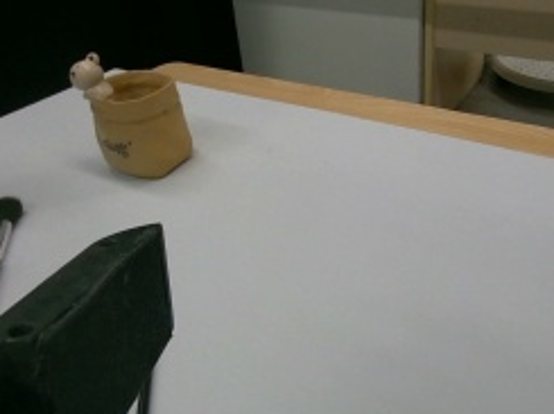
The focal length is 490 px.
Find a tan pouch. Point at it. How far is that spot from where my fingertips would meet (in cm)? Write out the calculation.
Where the fingertips would meet: pixel (383, 241), depth ≈ 11.2 cm
Tan pouch: pixel (143, 139), depth ≈ 42.1 cm
Forward = object depth − fingertip depth = 42.1 − 11.2 = 30.9 cm
Right of the fingertips ≈ -18.1 cm
Down from the fingertips ≈ -7.0 cm
Distance = √(forward² + right² + down²) = √(30.9² + (-18.1)² + (-7.0)²) = 36.5 cm
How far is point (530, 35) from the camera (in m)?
1.381
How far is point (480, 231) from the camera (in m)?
0.355
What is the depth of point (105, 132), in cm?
42.4
